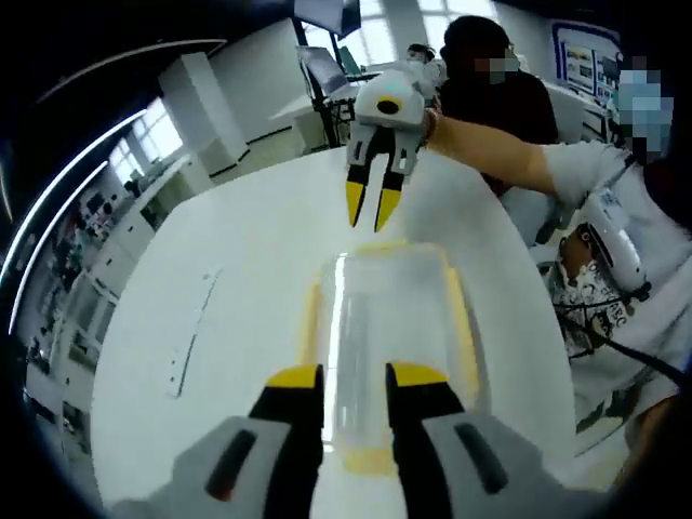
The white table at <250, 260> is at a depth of 0.41 m.
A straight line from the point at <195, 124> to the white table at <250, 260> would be 4.26 m long.
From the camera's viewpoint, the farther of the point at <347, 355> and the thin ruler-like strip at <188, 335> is the thin ruler-like strip at <188, 335>.
